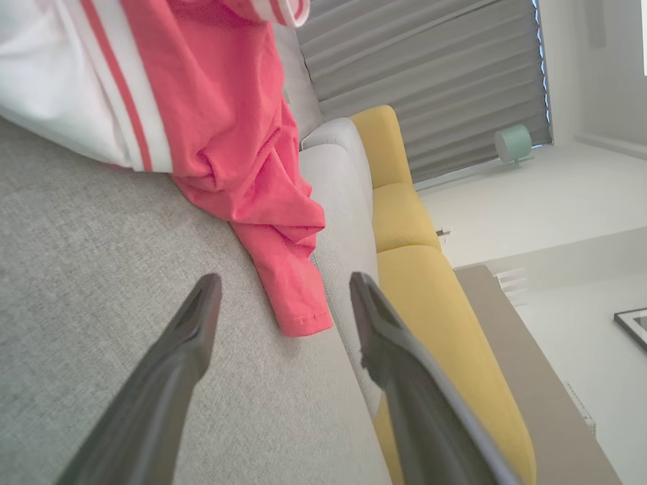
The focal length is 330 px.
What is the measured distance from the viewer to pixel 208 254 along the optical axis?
0.639 ft

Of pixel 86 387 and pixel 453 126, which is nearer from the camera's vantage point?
pixel 86 387

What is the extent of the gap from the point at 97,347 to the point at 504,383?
1080 mm

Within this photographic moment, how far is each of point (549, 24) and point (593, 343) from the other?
2709mm

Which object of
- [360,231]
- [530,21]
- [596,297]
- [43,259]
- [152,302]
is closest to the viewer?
[43,259]

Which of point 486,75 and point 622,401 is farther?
point 486,75

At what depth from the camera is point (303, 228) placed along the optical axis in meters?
0.251

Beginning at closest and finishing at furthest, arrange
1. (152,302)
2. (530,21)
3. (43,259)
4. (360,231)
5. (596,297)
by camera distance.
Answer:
(43,259), (152,302), (360,231), (596,297), (530,21)

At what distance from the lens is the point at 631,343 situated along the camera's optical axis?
149.7 centimetres

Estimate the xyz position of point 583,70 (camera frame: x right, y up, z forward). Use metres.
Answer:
(2.180, 1.450, 2.994)

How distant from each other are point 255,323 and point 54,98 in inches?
6.83

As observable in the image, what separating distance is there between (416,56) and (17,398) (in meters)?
3.709

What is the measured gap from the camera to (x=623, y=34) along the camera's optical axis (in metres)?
2.503

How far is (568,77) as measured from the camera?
10.040ft

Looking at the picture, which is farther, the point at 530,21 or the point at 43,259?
the point at 530,21

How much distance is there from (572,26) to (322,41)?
6.815 feet

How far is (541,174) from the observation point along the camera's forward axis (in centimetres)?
285.8

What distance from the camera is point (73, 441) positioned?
0.098 metres

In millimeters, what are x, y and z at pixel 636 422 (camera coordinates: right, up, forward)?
(1102, -634, 1195)

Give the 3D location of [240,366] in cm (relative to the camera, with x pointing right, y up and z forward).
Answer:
(-5.1, -7.7, 19.6)

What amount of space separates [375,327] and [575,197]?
110.90 inches

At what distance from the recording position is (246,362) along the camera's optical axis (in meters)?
0.203

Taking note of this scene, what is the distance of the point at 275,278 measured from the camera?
0.241 meters
